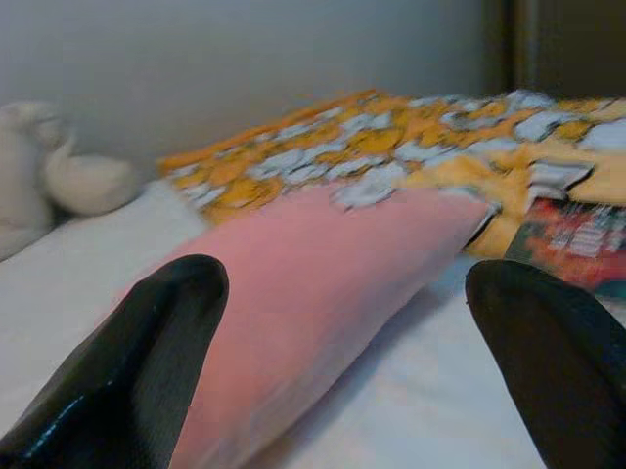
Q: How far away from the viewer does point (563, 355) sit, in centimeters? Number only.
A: 6.9
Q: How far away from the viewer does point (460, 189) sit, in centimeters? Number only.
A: 53.3
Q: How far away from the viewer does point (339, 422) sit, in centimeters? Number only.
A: 33.2
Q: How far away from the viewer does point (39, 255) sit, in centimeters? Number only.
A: 85.8
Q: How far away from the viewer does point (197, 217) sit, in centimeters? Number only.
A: 82.3
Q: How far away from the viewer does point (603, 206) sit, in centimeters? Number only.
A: 42.9
